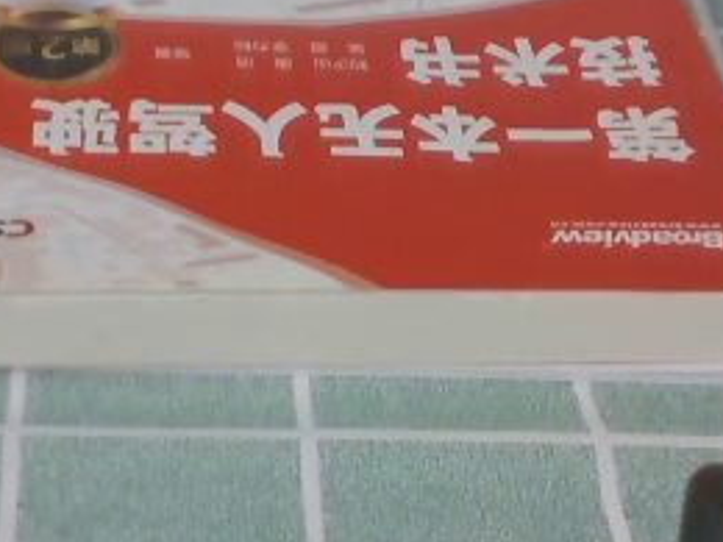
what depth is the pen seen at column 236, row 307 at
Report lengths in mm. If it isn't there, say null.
null

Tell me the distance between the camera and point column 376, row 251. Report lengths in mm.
298 millimetres.

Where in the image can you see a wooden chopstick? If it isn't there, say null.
null

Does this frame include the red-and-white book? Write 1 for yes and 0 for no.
1

